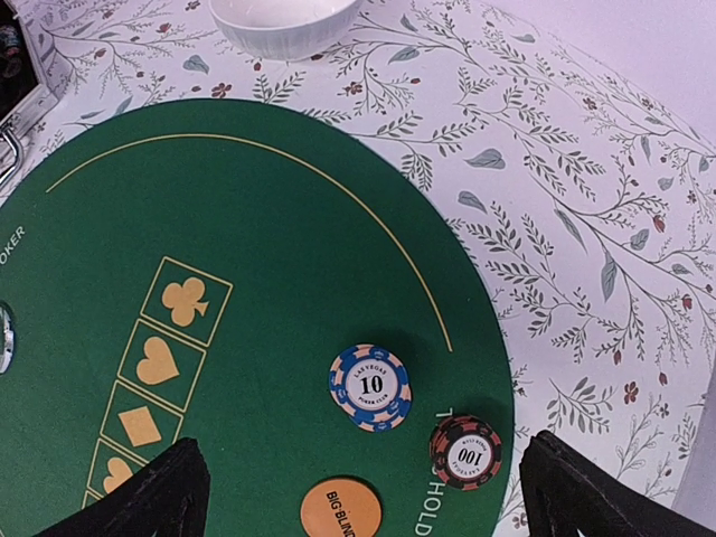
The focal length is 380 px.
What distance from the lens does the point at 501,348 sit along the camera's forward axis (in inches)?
8.97

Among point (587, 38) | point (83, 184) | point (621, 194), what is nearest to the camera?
point (83, 184)

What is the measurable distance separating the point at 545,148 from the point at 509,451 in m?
0.228

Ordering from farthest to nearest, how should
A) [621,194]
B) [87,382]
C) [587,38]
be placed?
[587,38], [621,194], [87,382]

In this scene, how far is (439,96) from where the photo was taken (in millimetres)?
278

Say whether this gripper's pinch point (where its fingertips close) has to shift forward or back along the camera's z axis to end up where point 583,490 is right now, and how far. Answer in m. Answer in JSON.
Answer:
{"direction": "back", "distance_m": 0.030}

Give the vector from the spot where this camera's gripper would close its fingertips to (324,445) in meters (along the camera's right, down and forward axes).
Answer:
(-0.022, 0.054, 0.115)

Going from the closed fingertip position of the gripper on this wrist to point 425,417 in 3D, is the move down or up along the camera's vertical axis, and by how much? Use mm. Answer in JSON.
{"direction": "down", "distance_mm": 39}

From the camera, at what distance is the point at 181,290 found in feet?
0.747

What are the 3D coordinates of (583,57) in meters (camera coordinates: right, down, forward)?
(0.232, -0.216, 0.307)

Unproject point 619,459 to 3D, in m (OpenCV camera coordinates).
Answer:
(0.192, 0.143, 0.211)

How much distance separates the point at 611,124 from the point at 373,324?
287 mm

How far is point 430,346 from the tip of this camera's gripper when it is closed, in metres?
0.140

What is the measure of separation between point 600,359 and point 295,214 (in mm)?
237

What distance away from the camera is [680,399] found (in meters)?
0.223

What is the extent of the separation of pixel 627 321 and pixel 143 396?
34.5cm

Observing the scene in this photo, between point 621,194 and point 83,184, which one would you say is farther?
point 621,194

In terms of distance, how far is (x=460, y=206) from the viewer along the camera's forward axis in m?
0.254

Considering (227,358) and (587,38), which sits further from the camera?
(587,38)

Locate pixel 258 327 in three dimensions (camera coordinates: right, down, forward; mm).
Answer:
(-61, 37, 225)

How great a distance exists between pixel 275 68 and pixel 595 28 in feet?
1.025

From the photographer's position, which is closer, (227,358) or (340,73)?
(227,358)

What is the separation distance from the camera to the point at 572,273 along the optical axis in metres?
0.245

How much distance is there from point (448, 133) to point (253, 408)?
0.764ft

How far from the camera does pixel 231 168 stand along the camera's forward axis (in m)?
0.252

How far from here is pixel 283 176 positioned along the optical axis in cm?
25.2

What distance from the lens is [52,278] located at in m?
0.224
